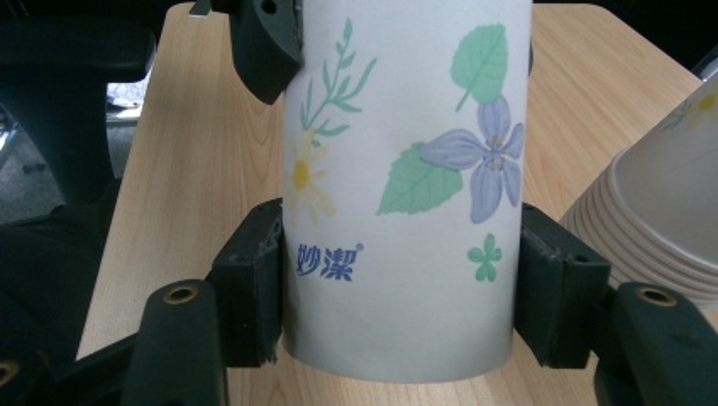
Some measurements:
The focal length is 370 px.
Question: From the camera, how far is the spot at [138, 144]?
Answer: 288 mm

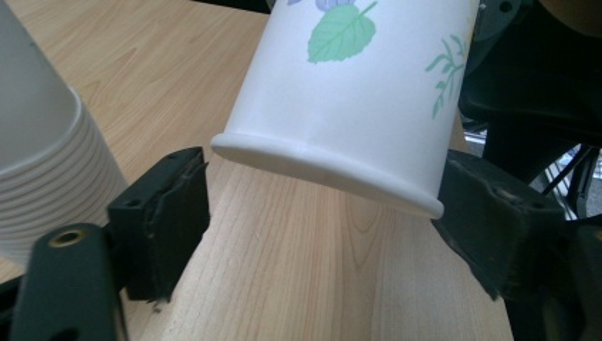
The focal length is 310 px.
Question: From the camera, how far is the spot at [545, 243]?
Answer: 71 mm

